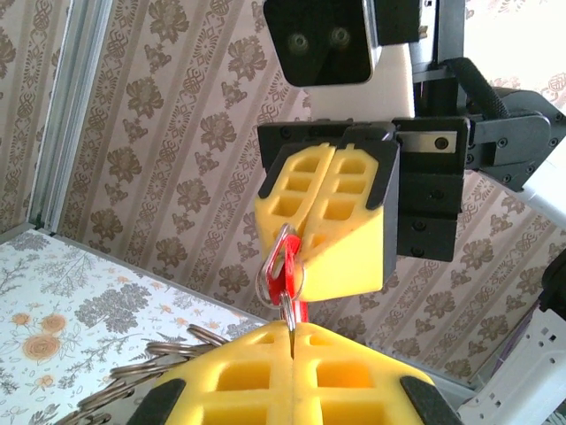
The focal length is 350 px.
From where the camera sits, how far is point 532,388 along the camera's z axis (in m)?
0.379

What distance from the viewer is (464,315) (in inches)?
29.19

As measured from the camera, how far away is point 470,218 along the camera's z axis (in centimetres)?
66.4

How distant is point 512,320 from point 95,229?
907mm

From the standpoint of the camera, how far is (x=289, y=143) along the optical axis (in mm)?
160

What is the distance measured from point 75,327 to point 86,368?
0.073 m

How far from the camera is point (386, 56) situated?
0.498ft

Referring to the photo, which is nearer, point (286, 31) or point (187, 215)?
point (286, 31)

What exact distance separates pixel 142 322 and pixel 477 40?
2.331ft

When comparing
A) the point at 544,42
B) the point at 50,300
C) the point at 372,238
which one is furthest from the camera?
the point at 544,42

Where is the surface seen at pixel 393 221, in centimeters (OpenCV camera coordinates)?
(4.3, 0.3, 13.7)

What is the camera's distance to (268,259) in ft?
0.338

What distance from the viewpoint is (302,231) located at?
12.2cm

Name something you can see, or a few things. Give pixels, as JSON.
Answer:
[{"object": "keyring", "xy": [168, 359]}]

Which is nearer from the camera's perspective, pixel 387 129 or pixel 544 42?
pixel 387 129

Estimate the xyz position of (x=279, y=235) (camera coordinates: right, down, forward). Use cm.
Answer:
(-0.2, 0.7, 10.8)

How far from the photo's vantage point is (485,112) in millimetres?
220

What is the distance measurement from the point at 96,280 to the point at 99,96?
0.323 meters
